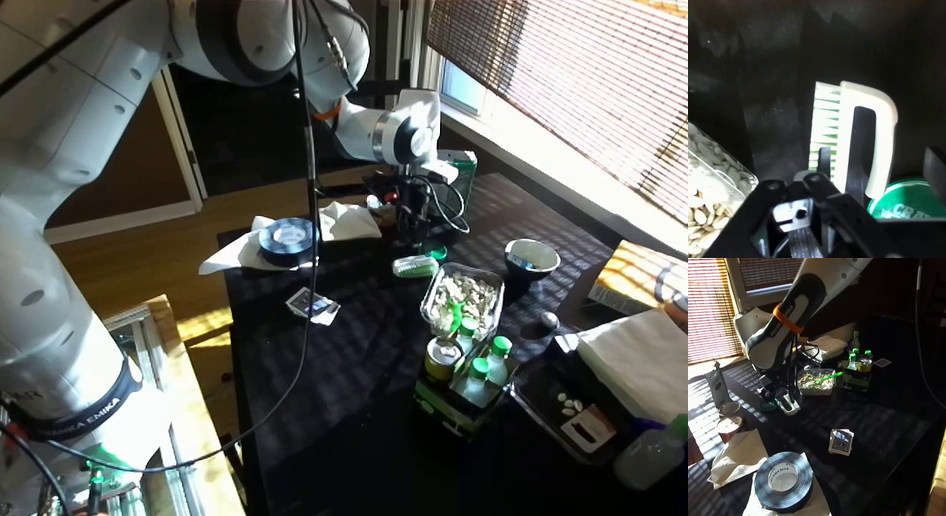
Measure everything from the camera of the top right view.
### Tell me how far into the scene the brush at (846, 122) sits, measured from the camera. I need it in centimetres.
approx. 18.8 cm

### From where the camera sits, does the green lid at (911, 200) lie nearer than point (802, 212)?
no

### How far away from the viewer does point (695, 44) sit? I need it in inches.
approx. 9.0 in

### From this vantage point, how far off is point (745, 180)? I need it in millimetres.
approx. 235 mm

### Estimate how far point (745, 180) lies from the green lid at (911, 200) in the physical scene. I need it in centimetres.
approx. 14.6 cm

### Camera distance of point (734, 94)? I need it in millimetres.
approx. 233 mm

